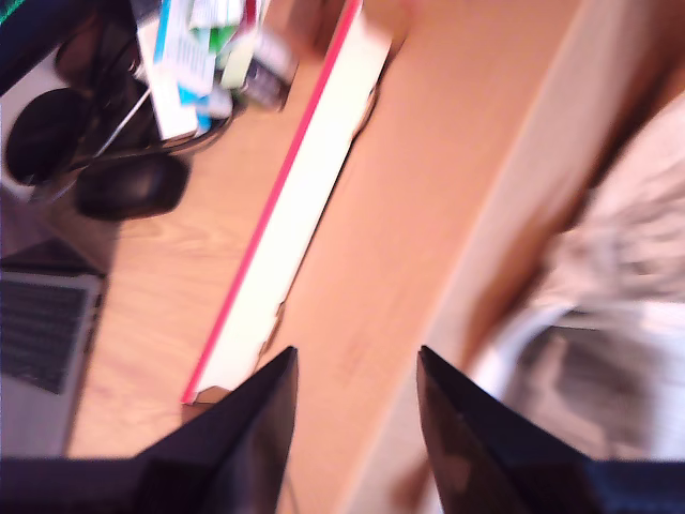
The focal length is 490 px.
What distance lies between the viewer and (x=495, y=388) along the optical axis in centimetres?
26.1

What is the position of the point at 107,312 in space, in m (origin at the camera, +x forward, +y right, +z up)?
(0.545, -0.268, -0.061)

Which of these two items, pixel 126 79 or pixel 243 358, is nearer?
pixel 243 358

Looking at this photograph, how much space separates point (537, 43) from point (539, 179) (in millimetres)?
60

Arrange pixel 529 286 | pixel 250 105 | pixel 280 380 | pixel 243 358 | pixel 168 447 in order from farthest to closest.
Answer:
pixel 250 105 → pixel 243 358 → pixel 529 286 → pixel 280 380 → pixel 168 447

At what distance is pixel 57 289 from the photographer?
0.578m

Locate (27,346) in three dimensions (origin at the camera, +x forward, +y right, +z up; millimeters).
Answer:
(583, -383, -107)

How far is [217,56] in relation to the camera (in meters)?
0.453

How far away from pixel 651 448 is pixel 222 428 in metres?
0.234

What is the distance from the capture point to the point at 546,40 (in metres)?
0.213

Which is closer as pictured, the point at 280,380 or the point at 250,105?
the point at 280,380

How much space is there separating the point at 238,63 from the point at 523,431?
1.384 feet

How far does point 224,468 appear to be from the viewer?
78 mm

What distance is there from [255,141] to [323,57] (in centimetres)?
10.2

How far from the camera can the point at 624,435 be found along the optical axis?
24.4 cm

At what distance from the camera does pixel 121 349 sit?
0.514 metres

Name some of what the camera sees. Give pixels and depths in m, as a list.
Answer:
- blurred white shoe [566,365]: 0.267 m
- laptop [42,332]: 0.573 m

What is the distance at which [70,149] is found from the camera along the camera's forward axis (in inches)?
23.80
